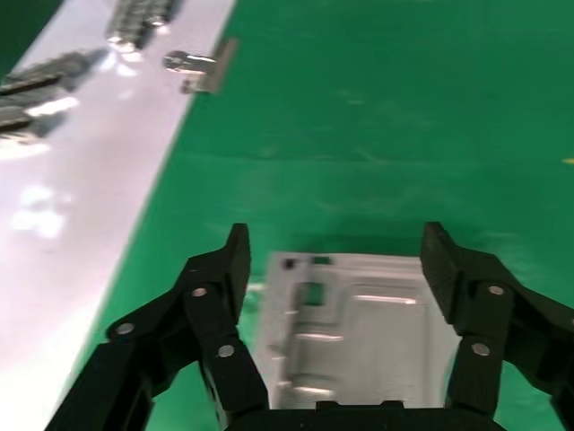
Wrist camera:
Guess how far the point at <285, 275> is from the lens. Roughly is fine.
0.26 meters.

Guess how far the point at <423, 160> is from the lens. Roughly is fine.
0.28 meters.

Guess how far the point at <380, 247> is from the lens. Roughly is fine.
0.26 meters.

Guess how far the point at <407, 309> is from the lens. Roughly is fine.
0.23 meters.

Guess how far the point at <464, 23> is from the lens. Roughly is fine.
0.34 meters.

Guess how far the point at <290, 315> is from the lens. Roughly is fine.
0.25 meters.

